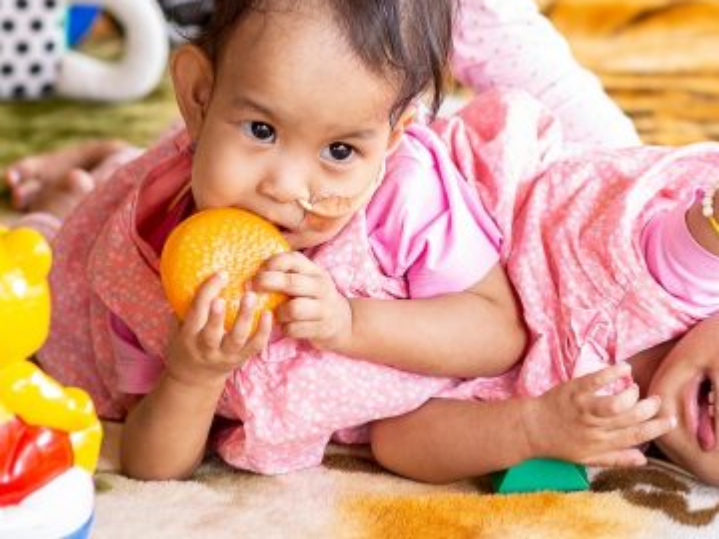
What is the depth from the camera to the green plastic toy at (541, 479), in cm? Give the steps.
Edge pixels: (492, 478), (588, 474)
Actual size across the line of sight ≈ 7.3 cm
Size in the image = √((588 − 492)² + (478 − 474)²) = 96 px
Focal length ≈ 1570 px
Depth = focal length × actual size / size in the image = 1570 × 7.3 / 96 = 119.4 cm
